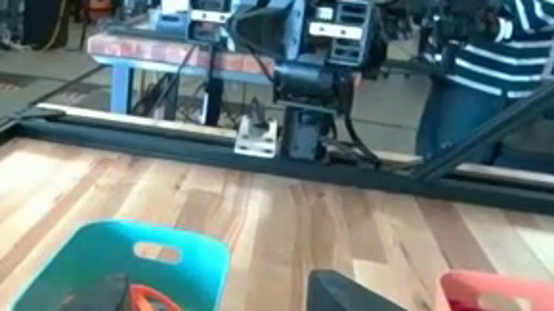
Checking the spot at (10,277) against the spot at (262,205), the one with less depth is the spot at (10,277).
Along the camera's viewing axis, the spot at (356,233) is 24.7 inches out.
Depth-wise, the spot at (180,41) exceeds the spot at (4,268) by 53.3 inches.
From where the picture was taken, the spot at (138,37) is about 71.0 inches away.
